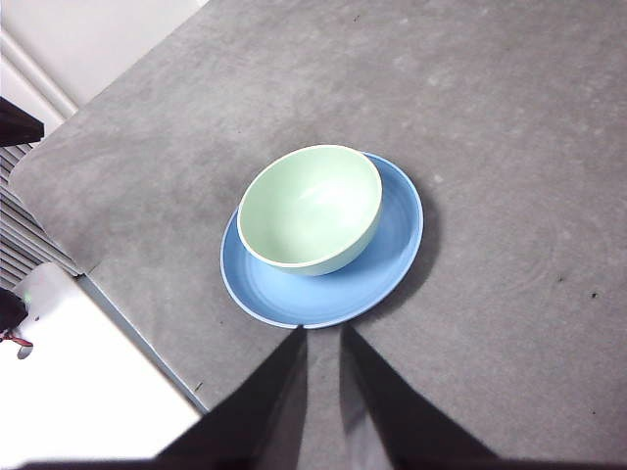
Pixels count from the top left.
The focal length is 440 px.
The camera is 344 millimeters above the table.
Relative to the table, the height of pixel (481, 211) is 0 millimeters.
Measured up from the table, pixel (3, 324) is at 22 millimeters.
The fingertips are 230 millimeters off the table.
